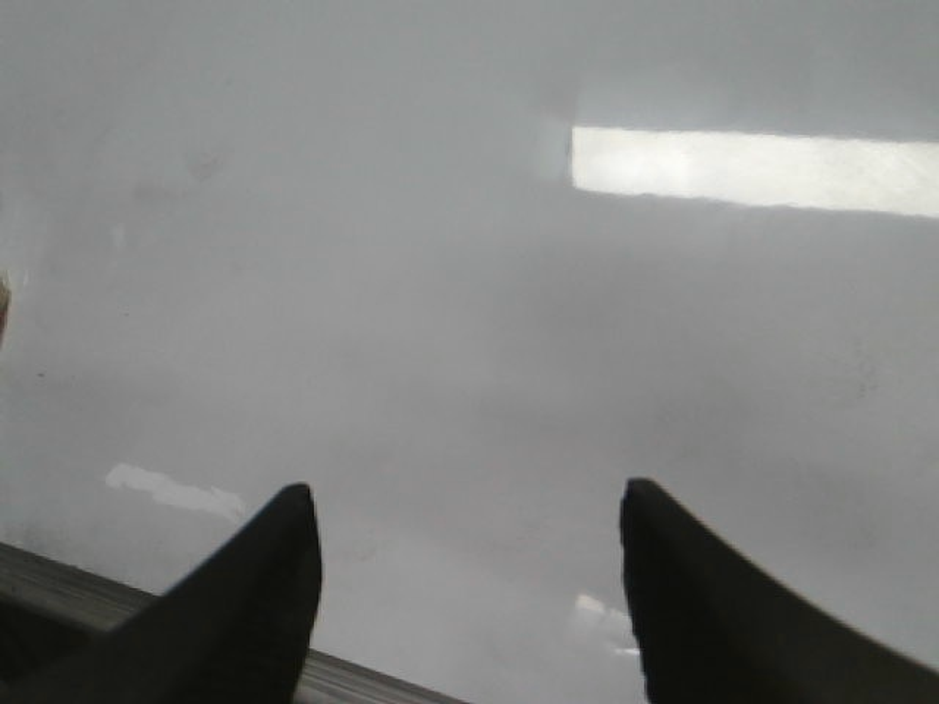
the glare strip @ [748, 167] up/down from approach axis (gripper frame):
3.6 cm up
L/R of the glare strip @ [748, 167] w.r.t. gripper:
right
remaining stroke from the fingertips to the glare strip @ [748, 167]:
16.7 cm
